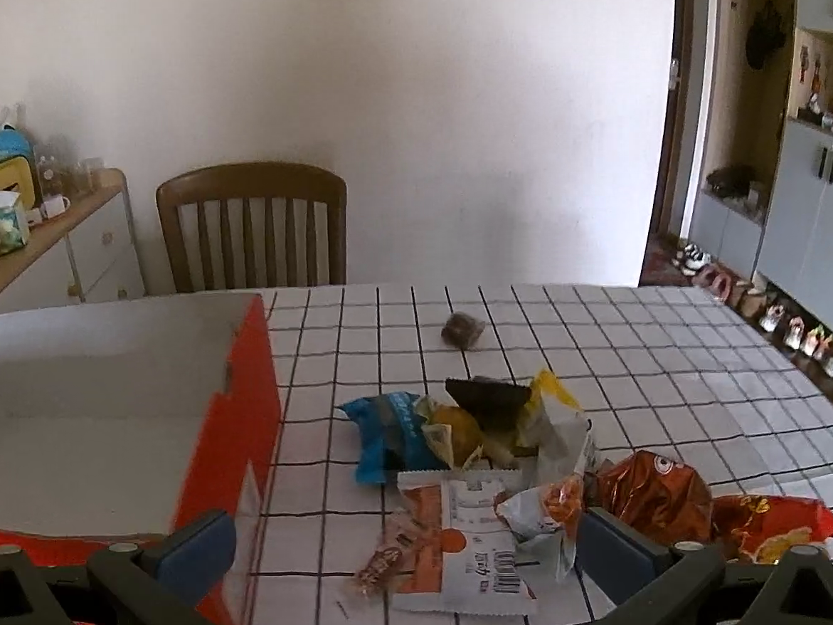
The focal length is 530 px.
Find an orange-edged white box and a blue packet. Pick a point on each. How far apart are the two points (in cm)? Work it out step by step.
Orange-edged white box: at (62, 433), depth ≈ 36.7 cm
Blue packet: at (395, 445), depth ≈ 33.5 cm
Difference across the image ≈ 27.2 cm
Depth difference = 36.7 − 33.5 = 3.2 cm
Straight-line distance = √(difference across the image² + depth difference²) = √(27.2² + 3.2²) = 27.4 cm
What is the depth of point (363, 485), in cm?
33.9
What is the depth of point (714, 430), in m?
0.380
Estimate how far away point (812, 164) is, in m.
1.603
